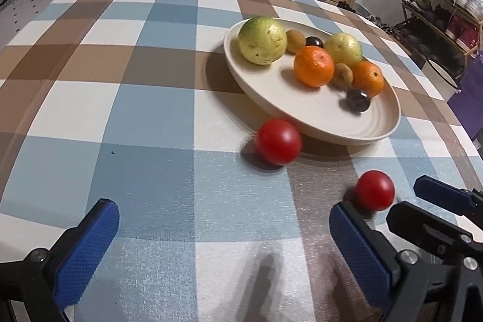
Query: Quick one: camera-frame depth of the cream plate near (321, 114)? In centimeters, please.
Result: 22.3 cm
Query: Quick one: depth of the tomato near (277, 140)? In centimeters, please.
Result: 16.1 cm
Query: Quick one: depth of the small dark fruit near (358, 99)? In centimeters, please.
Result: 22.3 cm
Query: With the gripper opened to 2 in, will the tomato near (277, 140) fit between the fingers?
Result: Yes
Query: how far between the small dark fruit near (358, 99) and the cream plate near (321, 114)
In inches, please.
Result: 1.7 in
